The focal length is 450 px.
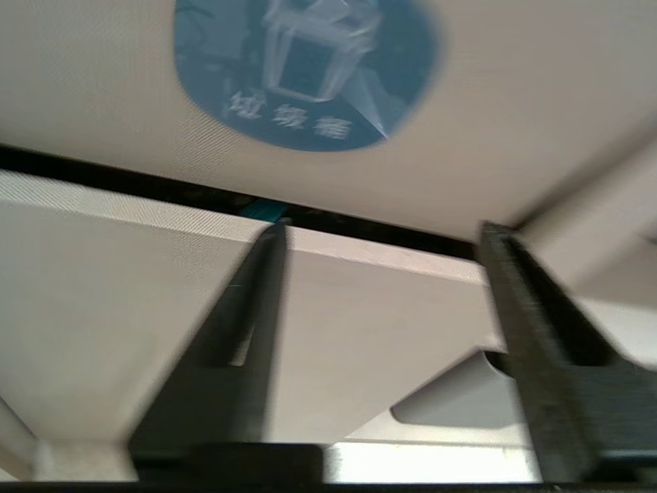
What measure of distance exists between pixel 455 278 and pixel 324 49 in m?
0.18

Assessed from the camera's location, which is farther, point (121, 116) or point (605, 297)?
point (605, 297)

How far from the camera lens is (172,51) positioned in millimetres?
154

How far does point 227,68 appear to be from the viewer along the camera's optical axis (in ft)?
0.53

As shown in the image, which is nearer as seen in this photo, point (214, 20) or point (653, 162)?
point (214, 20)

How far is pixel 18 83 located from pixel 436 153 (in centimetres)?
16.6

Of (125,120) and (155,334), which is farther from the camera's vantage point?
(155,334)

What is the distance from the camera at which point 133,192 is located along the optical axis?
22.1 centimetres

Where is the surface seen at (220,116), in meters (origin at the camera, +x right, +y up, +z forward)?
(-0.043, 0.052, 0.180)

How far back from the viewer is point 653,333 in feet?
1.61

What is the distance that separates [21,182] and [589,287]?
53.5 cm

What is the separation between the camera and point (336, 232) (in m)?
0.26

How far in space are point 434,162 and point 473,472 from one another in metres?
0.77

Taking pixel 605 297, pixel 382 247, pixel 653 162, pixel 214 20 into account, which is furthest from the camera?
pixel 605 297

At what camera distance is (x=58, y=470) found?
63.1cm

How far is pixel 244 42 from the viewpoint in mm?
151

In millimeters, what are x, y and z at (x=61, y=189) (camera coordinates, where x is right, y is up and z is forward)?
(-124, 27, 212)

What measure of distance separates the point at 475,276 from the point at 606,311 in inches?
11.87

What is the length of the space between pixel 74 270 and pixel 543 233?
10.39 inches

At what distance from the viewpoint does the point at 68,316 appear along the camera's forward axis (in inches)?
11.87

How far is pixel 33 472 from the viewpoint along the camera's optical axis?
0.62 meters

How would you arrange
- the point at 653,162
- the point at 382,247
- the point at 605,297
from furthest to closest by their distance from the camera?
the point at 605,297
the point at 382,247
the point at 653,162

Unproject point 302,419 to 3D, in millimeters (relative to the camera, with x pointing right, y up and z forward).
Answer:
(-32, -210, 543)
